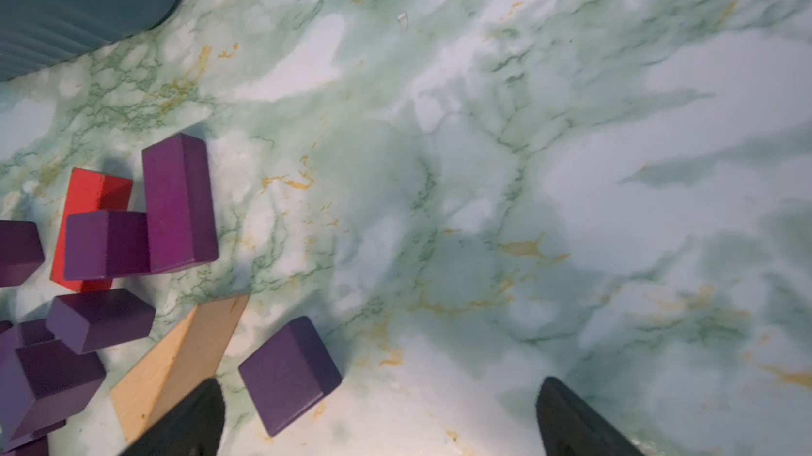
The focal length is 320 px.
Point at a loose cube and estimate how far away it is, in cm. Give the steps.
Location: (288, 375)
Opposite edges: (253, 402), (324, 345)
Span in pixels = √((324 - 253)² + (402 - 345)²) = 91 px
Physical span ≈ 3.4 cm
Depth = focal length × physical span / span in pixels = 320 × 3.4 / 91 = 12.0 cm
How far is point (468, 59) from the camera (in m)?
0.13
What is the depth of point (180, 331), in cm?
12.4
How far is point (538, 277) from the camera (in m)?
0.11
